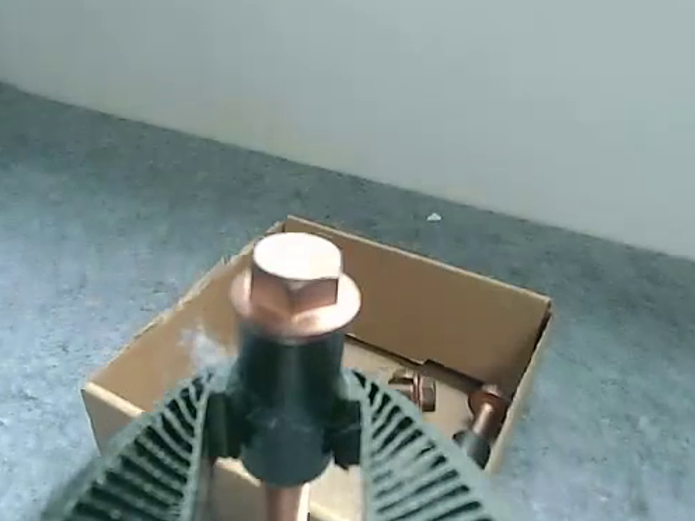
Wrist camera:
Order the surface at (x=592, y=217) and the sleeved bolt at (x=293, y=286) by distance to the camera: which is closest? Tell me briefly. That would be the sleeved bolt at (x=293, y=286).
For the surface at (x=687, y=454) and the surface at (x=227, y=227), whose distance to the camera is larger? Tell me briefly. The surface at (x=227, y=227) is more distant.
Would you say the surface at (x=563, y=475) or the surface at (x=349, y=304) is farther from the camera? Tell me briefly. The surface at (x=563, y=475) is further away.
Determine whether the surface at (x=683, y=518) is positioned farther from the camera than the surface at (x=573, y=303). Reply YES or NO. NO
Estimate how far the surface at (x=349, y=304) lies from the sleeved bolt at (x=293, y=286) in the physical scene. [centimetres] A rough figure will do. Tell me briefly. It comes to 1 centimeter.
